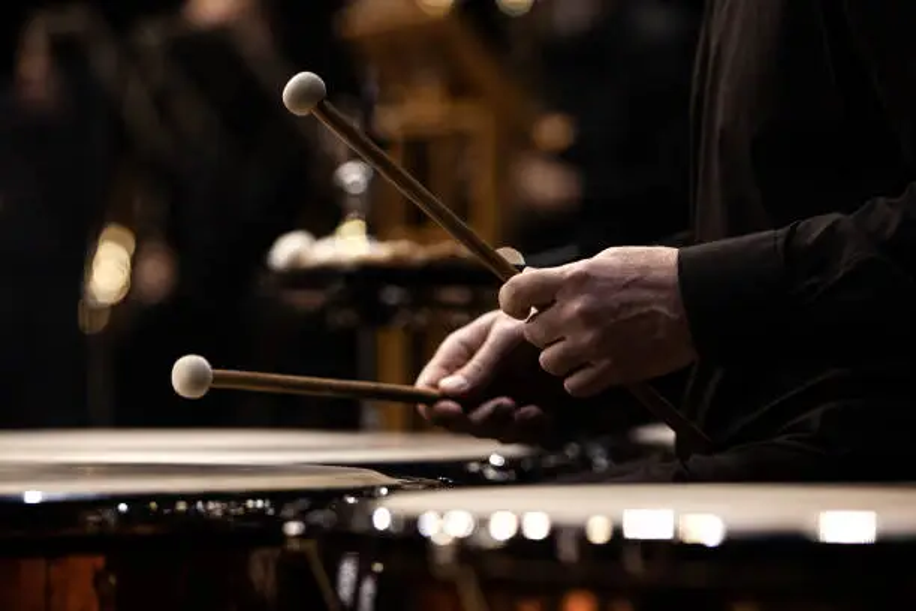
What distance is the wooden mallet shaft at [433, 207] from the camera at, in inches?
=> It's roughly 67 in from the lens.
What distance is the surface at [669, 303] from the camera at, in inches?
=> It's roughly 63 in from the lens.
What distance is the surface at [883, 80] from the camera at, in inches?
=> It's roughly 63 in from the lens.
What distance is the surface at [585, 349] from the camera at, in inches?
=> It's roughly 64 in from the lens.
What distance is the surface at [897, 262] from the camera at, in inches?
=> It's roughly 62 in from the lens.
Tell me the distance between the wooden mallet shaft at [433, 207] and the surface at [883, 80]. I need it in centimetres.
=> Around 29 cm, point to point.
